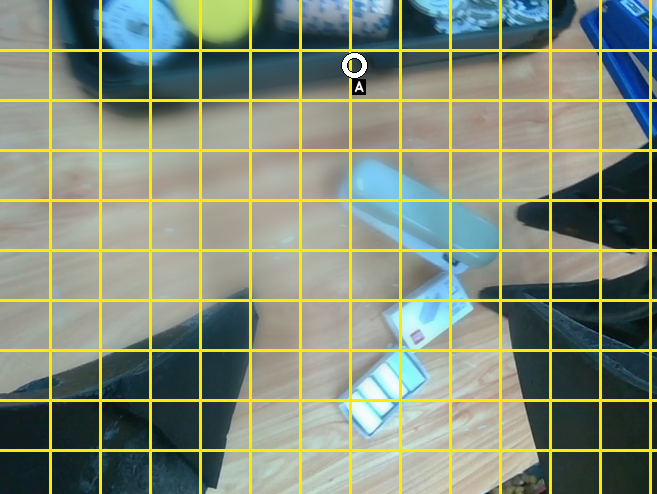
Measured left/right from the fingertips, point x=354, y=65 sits 2 cm to the left.
